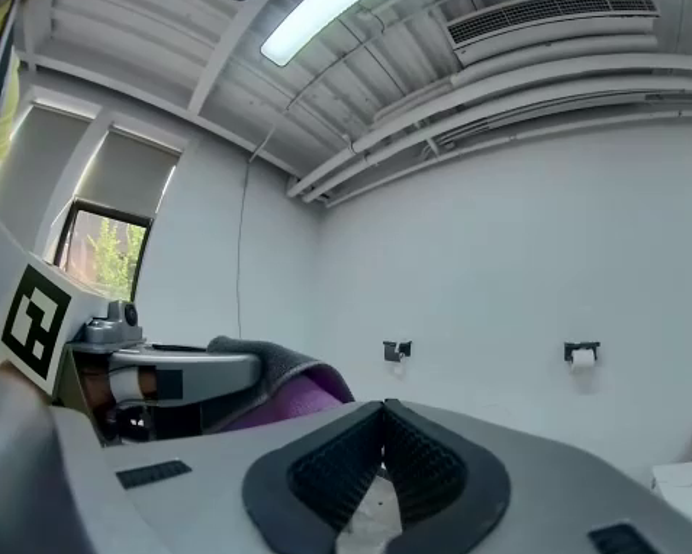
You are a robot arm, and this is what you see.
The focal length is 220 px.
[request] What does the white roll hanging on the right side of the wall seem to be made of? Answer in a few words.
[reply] Paper
[request] So how far away from us is the spot at x=463, y=371 in this picture (centimetres)? A rough figure will do. Just the number.
[reply] 110
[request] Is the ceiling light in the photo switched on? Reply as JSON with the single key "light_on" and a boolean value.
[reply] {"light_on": true}
[request] Which of the spot at x=363, y=205 and the spot at x=363, y=306 is at the front, depth-wise?
[reply] spot at x=363, y=306
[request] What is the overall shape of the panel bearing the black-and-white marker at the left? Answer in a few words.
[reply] Roughly square
[request] In this picture, how far from the camera is the spot seen at x=285, y=382 (centimetres)? A rough figure will do. Just the number.
[reply] 15
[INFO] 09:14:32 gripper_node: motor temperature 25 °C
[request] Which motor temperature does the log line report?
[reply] The log line reports a motor temperature of 25 °C.
